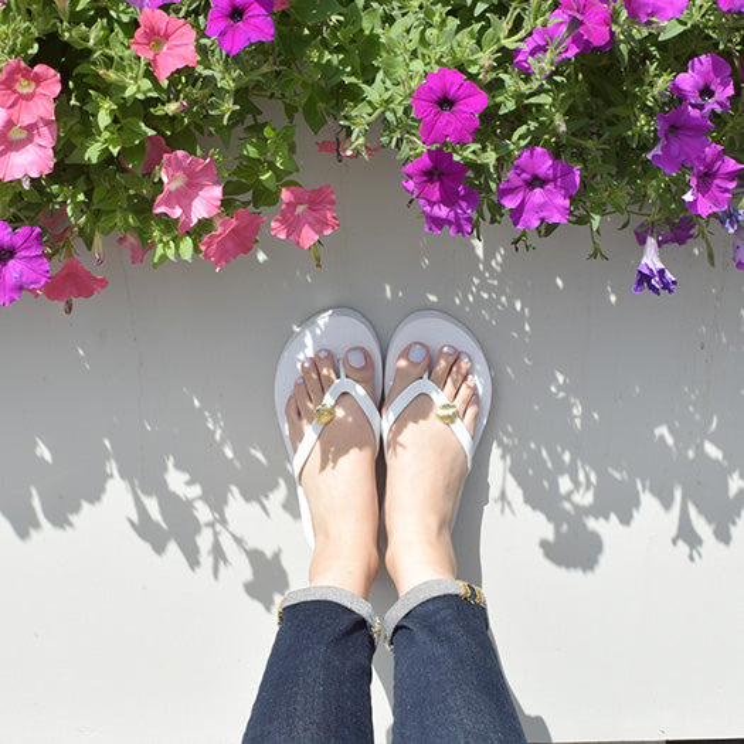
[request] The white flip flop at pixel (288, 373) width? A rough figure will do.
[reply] 10 cm
